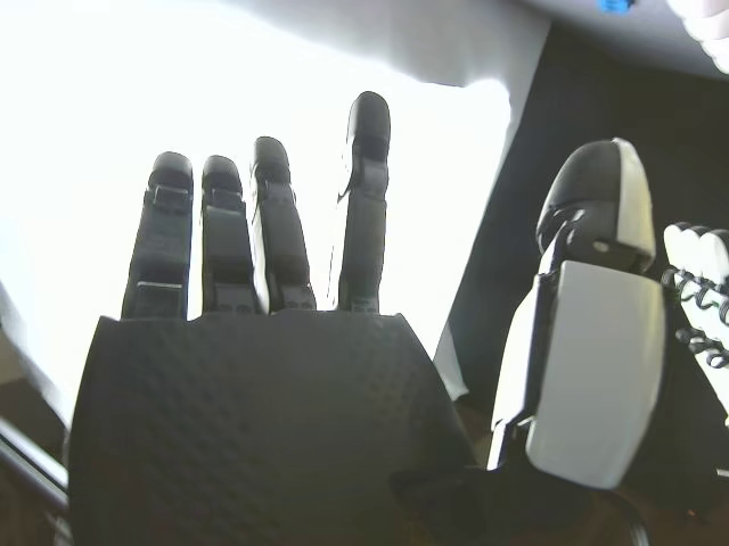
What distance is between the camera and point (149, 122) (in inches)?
12.24

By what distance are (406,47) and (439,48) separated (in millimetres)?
52

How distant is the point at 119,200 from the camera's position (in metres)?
0.323

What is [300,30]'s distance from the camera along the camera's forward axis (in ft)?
1.143

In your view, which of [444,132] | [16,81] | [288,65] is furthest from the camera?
[444,132]

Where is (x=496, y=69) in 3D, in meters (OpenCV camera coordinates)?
(0.164, -0.317, 0.514)

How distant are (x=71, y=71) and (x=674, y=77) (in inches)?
32.20

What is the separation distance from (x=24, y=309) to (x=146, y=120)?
0.195 meters

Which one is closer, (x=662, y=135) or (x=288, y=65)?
(x=288, y=65)

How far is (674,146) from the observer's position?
0.617 m

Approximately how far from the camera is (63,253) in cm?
31.6

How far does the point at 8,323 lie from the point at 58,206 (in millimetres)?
114

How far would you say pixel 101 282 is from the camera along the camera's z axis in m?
0.344

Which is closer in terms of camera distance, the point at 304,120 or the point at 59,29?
the point at 59,29

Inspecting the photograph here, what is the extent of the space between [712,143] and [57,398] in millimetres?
968

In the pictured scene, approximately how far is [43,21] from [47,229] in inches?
5.95

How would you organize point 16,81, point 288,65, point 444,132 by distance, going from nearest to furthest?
point 16,81
point 288,65
point 444,132

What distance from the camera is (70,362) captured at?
35.8 centimetres

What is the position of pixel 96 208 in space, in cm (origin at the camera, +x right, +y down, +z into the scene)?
(-23.8, -7.8, 31.6)

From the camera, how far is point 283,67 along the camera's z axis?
13.86 inches

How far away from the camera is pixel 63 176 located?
294 millimetres

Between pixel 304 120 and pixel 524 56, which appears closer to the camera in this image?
pixel 304 120

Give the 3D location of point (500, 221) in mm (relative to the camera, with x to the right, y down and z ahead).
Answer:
(230, -146, 701)
